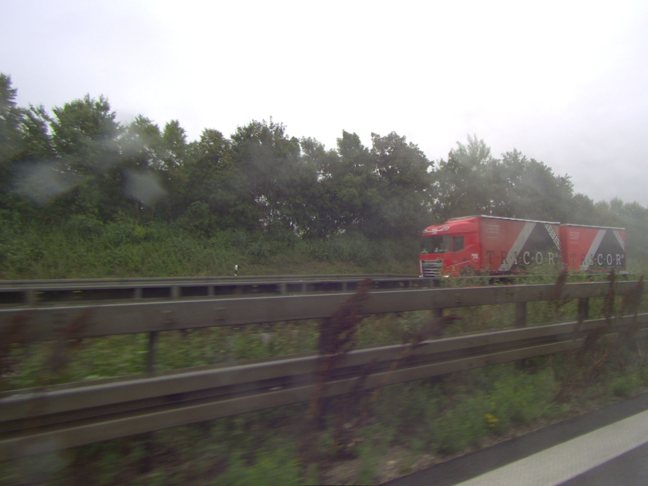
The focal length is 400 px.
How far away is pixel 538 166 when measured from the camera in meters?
47.4

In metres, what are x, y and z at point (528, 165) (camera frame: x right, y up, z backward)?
(25.43, 9.20, -48.47)

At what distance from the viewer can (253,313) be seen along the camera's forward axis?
293cm

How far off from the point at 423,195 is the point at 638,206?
2005 inches

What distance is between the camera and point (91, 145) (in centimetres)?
2555

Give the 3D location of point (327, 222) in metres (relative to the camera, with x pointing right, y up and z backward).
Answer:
(0.37, 1.68, -34.49)

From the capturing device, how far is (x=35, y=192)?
82.2 ft

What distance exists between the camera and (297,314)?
3073 mm

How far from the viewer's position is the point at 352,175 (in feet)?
114

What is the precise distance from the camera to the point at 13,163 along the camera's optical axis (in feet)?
83.9

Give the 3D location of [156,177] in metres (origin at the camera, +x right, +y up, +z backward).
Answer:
(-12.25, 4.57, -29.79)

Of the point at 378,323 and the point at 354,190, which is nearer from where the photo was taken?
the point at 378,323

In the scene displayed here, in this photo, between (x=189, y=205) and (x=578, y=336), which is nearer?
(x=578, y=336)

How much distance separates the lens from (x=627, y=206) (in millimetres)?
65495

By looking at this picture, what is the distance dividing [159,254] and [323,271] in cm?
1082

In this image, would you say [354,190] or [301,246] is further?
[354,190]

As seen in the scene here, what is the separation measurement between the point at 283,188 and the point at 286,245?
169 inches

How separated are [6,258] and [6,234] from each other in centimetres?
208

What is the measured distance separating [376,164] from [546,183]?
23.6 metres

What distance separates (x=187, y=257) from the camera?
84.2 feet

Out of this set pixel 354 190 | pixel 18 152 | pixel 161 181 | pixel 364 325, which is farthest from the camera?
pixel 354 190

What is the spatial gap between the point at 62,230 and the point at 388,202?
23.7 m

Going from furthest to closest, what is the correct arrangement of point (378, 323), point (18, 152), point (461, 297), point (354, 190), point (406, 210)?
point (406, 210) → point (354, 190) → point (18, 152) → point (378, 323) → point (461, 297)
